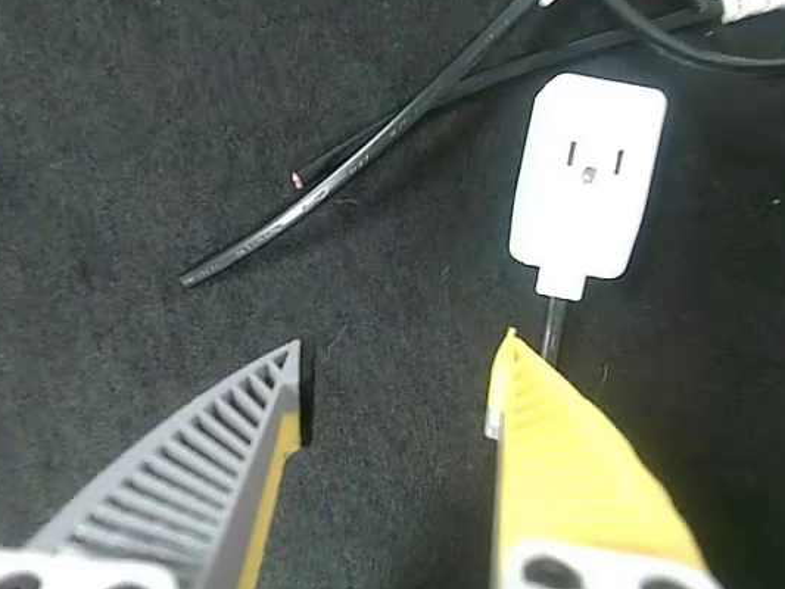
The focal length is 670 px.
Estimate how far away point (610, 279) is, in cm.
18.9
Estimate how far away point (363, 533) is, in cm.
19.6
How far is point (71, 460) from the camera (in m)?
0.202
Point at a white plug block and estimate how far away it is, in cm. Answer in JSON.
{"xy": [594, 137], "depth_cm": 17.0}
